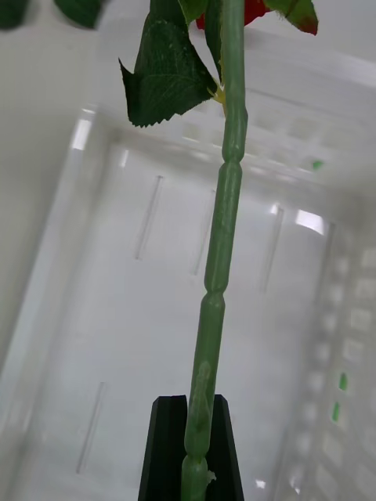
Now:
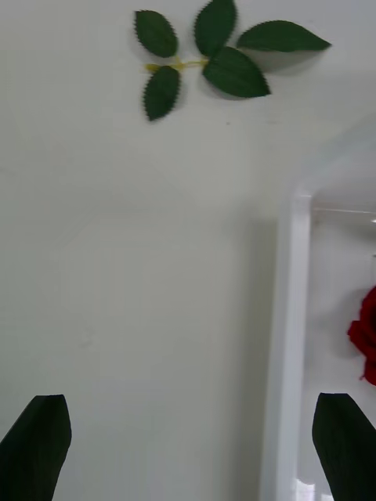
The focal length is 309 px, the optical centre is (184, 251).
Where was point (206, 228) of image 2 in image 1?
[28, 131]
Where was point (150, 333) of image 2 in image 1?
out of view
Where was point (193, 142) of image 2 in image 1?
[34, 57]
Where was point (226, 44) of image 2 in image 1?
out of view
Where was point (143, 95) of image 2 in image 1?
out of view
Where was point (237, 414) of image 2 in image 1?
[19, 288]
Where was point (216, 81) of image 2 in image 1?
[65, 8]
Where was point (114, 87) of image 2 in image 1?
out of view
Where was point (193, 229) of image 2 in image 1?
[17, 130]
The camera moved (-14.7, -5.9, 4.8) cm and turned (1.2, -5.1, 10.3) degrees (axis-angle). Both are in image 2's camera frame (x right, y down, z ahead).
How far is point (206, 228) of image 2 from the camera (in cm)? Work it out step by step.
Match in image 1: (28, 131)
Lens distortion: small
Without the rotation = (28, 131) rotated by (-1.2, 5.1, -10.3) degrees = (45, 169)
Disparity in x = 45 - 206 = -161 px
Pixels from centre = 45 - 184 = -139 px
Depth = (focal length * move right - pixels from centre * move ahead) / disparity = (309 * (-14.7) - (-139) * 4.8) / (-161) = (-4542.3 - (-667.2)) / (-161) = -3875.1 / (-161) = 24.1 cm
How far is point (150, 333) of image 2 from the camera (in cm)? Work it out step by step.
Match in image 1: out of view, so can't triangulate
Depth by eye ~ 23.2 cm
